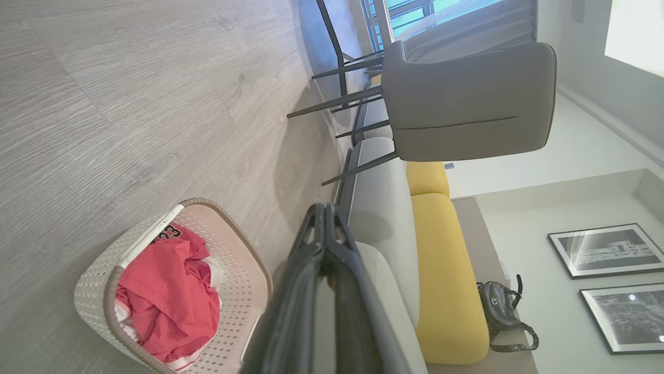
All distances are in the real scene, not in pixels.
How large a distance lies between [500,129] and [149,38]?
3.501 ft

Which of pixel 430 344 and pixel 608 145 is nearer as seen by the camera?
pixel 430 344

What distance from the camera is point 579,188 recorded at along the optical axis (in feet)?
7.171

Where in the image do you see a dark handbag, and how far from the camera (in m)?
(501, 309), 1.521 m

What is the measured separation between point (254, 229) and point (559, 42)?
14.063 feet

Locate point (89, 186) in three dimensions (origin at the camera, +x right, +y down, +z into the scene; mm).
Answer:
(-395, 18, 399)

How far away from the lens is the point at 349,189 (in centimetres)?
144.2

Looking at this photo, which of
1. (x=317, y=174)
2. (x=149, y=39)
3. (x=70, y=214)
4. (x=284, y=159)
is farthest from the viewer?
(x=317, y=174)

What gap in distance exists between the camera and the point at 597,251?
188.0 centimetres

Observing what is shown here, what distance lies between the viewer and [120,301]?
1.189 ft

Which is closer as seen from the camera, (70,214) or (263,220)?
(70,214)

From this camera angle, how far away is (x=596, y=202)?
2.171m

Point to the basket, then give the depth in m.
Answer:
[93, 291], 0.305 m

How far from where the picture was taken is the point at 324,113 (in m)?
1.523

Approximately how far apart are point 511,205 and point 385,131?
1.589 m

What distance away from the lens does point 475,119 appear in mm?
887

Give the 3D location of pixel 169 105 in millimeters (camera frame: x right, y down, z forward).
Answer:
(-367, -162, 570)

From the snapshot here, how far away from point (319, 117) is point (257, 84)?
554mm

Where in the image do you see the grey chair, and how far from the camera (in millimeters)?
[466, 98], 864 millimeters

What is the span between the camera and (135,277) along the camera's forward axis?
0.383m
